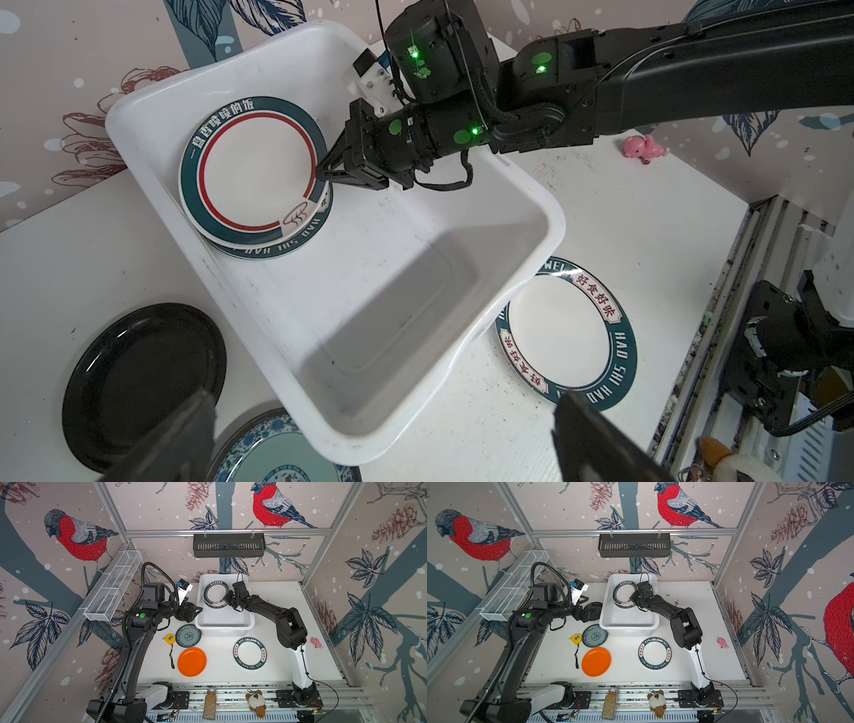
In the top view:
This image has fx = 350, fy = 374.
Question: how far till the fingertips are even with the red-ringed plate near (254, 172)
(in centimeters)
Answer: 36.1 cm

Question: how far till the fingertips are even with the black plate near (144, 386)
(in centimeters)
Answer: 19.1 cm

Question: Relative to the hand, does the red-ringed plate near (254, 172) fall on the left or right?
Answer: Left

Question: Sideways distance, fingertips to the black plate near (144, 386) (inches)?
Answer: 9.8 in to the left

